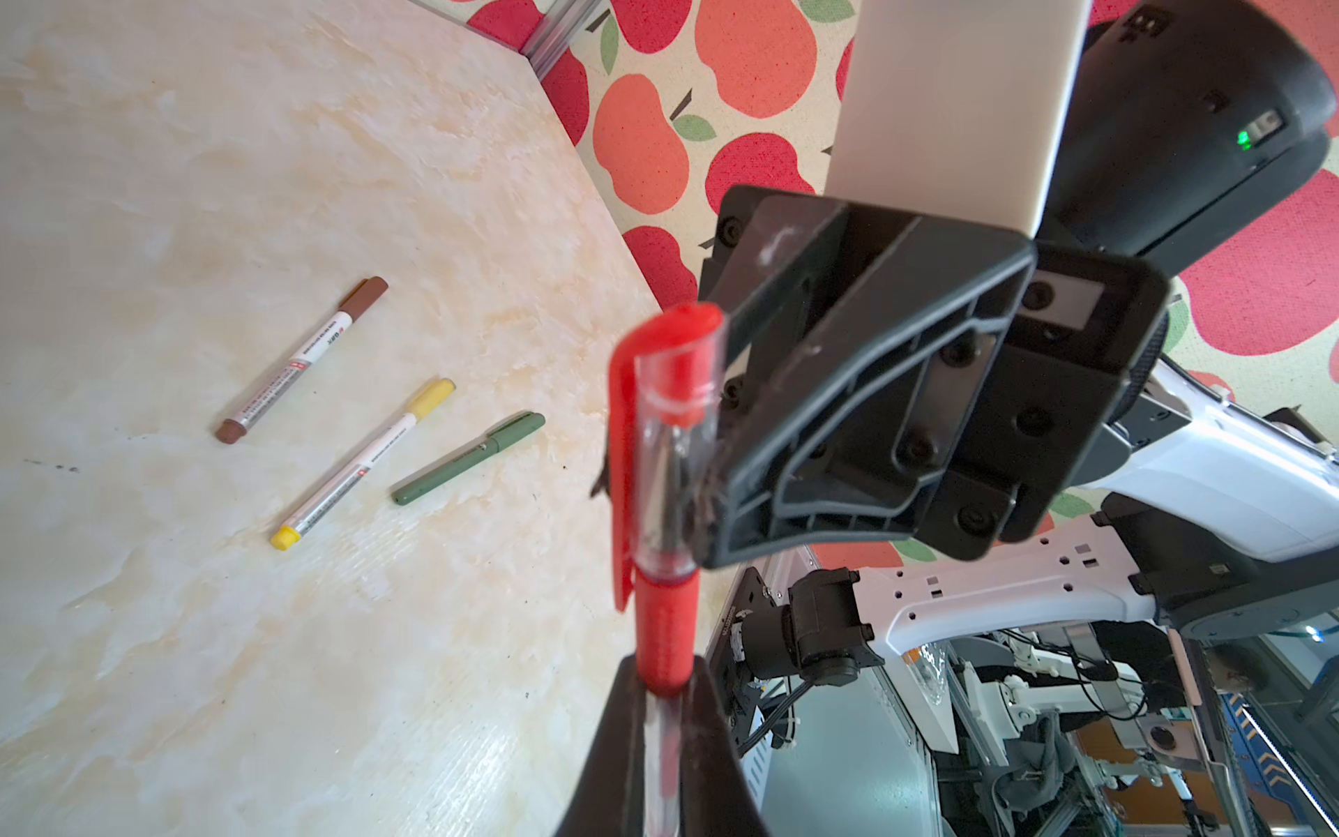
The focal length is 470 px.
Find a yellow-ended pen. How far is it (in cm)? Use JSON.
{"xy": [328, 495], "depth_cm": 25.7}
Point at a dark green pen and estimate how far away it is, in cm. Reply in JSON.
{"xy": [523, 425], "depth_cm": 38.4}
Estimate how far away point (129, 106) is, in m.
0.261
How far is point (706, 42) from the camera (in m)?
0.641
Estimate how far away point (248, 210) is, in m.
0.290
